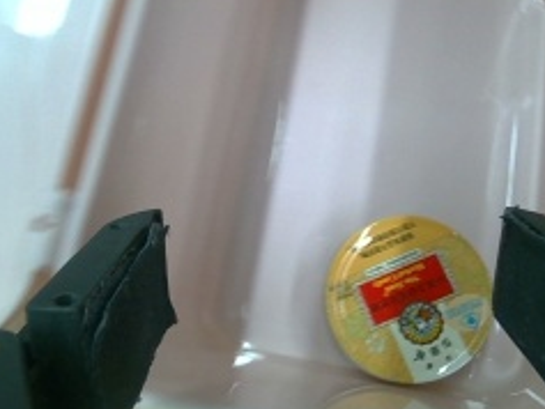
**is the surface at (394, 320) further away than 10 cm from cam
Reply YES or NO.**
YES

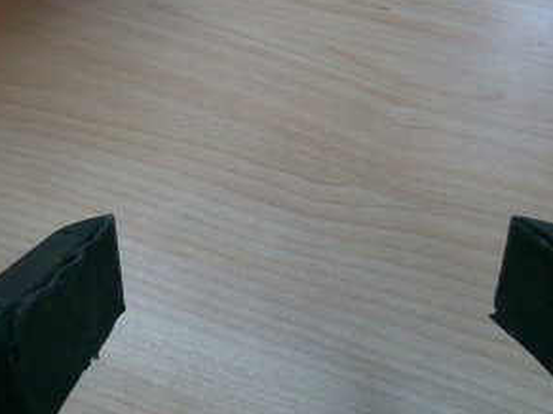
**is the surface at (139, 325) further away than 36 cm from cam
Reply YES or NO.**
NO

